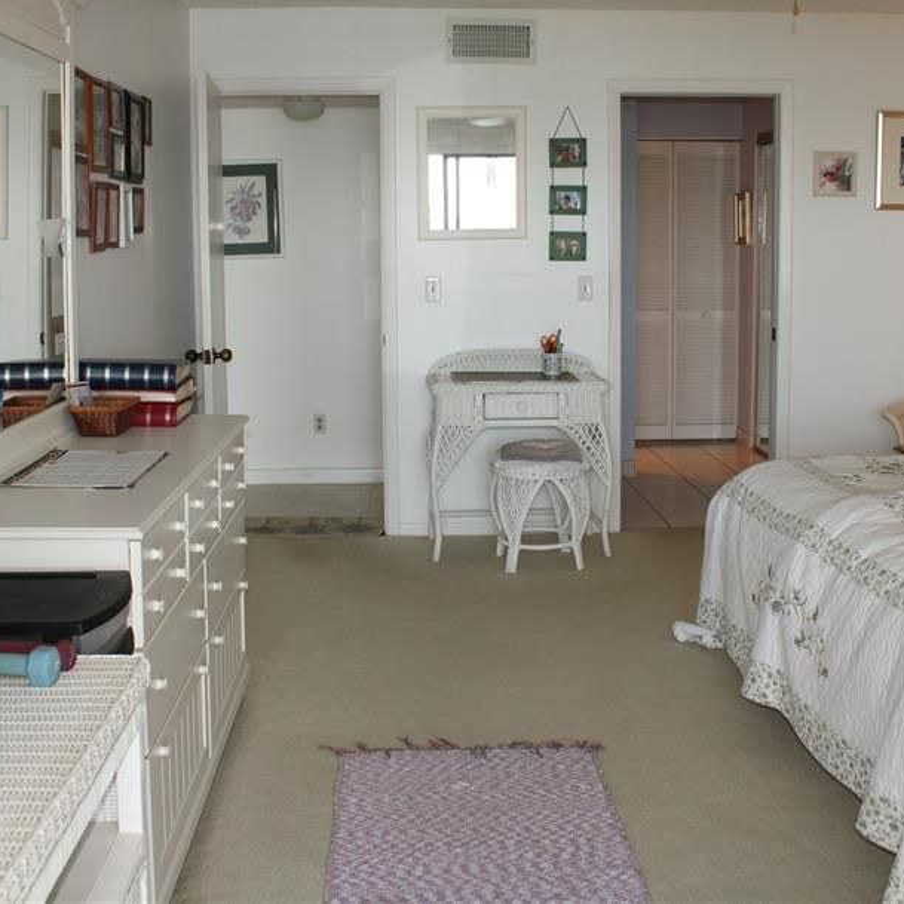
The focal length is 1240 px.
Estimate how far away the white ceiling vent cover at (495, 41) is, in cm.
541.8
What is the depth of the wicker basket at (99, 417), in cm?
324.8
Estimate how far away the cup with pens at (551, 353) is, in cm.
531.2
